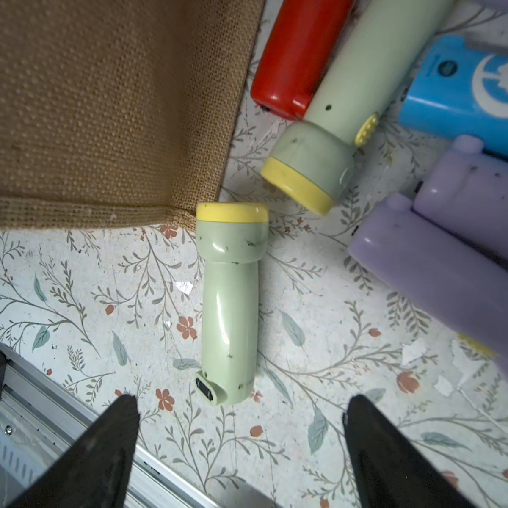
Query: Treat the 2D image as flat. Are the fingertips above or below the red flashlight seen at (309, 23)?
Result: The fingertips appear below the red flashlight seen at (309, 23) in the 2D image.
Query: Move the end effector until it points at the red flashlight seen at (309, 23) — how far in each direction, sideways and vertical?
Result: Shift it 3.3 cm to the right and 12.0 cm up.
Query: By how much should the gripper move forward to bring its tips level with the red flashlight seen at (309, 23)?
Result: 12.3 cm forward.
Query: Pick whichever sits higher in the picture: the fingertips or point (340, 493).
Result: In the picture, the fingertips appear higher than point (340, 493).
